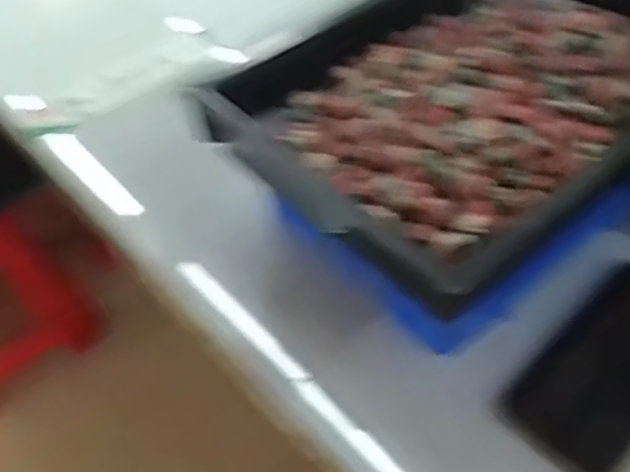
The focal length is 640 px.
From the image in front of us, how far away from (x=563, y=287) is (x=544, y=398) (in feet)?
0.354

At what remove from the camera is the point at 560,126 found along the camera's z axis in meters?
0.435

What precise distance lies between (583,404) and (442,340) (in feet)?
0.433

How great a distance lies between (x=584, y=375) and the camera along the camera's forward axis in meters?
0.528

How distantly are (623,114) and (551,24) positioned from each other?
0.114 meters

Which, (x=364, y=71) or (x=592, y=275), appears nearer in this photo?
(x=592, y=275)

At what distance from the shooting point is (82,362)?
1.466 metres

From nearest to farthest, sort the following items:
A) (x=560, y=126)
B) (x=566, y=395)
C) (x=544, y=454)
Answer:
1. (x=544, y=454)
2. (x=560, y=126)
3. (x=566, y=395)

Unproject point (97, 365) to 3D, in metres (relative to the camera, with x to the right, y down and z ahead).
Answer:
(-0.492, 0.294, 1.473)

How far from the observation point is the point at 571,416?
1.789ft

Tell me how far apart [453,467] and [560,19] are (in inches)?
15.28

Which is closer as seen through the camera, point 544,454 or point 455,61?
point 544,454

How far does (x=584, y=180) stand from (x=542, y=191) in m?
0.030

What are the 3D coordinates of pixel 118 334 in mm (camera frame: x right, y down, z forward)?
(-440, 220, 1457)

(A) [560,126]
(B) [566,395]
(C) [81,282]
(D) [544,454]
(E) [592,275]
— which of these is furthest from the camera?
(C) [81,282]

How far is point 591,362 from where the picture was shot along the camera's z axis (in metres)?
0.520

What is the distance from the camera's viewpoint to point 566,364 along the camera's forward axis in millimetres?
537

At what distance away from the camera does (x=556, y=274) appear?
1.693 ft

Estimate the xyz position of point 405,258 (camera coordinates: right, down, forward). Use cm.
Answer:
(5.4, 1.3, 37.9)

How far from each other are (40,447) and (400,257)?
1.342 metres

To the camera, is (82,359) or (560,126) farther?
(82,359)

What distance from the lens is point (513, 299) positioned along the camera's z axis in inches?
21.70

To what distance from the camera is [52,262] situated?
1.381 m
